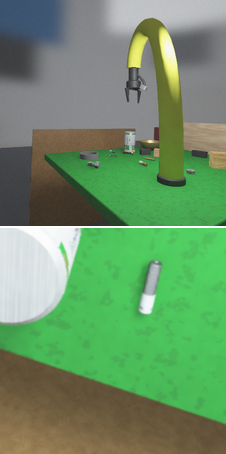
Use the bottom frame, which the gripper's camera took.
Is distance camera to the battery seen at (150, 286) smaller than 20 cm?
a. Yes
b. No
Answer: b
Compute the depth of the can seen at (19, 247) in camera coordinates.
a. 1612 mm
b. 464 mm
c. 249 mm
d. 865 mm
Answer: c
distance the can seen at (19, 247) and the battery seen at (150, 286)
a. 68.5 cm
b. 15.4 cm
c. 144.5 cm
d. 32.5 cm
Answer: b
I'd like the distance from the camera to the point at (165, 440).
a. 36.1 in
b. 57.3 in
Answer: a
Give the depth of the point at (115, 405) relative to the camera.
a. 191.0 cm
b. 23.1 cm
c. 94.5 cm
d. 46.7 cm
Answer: c
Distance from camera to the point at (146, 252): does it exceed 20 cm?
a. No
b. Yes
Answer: b
